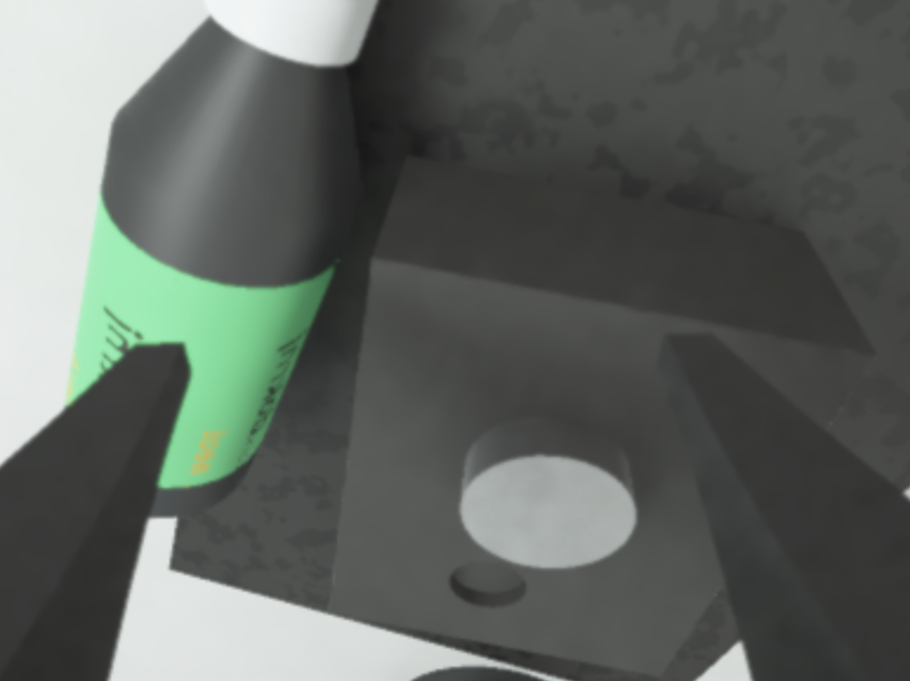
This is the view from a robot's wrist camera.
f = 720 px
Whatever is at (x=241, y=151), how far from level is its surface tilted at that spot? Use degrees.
27 deg.
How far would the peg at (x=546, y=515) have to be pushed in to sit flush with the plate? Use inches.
0.5 inches.
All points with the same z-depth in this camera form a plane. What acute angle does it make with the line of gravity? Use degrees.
50 deg.
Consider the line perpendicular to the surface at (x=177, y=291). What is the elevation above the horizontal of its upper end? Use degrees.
90 deg.
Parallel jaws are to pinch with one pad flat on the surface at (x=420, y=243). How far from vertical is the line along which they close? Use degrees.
90 deg.
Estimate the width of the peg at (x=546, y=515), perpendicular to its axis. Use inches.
1.5 inches.
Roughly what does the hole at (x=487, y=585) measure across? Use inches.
0.8 inches.
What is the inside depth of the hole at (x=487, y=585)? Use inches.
0.2 inches.
